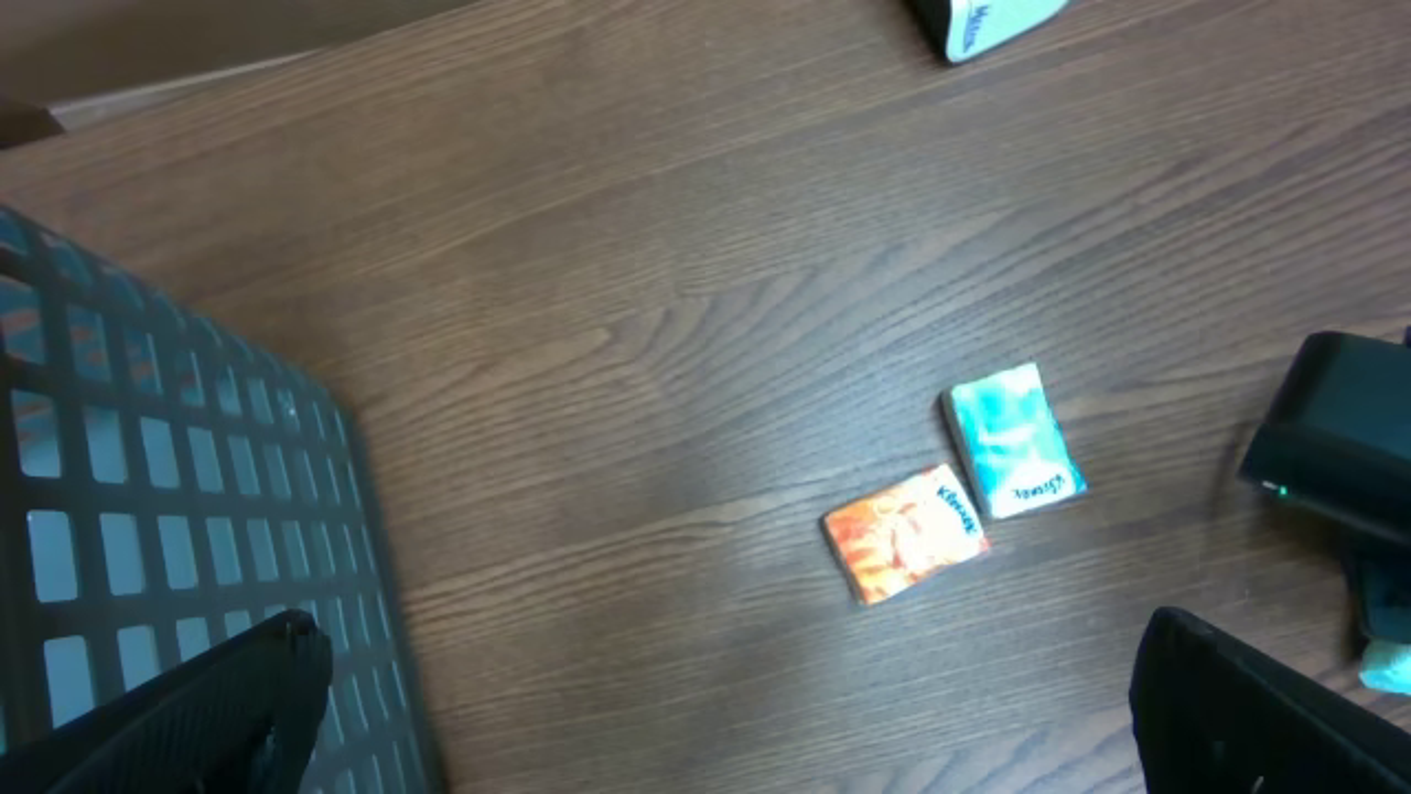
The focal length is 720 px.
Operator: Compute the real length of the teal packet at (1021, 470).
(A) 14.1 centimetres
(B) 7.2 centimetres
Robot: B
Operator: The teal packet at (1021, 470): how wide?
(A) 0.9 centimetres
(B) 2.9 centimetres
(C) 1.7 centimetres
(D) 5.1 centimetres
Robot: D
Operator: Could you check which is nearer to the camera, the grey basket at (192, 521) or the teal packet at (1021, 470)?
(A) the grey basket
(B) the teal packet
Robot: A
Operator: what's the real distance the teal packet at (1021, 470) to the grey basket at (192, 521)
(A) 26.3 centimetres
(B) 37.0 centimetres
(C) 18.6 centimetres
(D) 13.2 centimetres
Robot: B
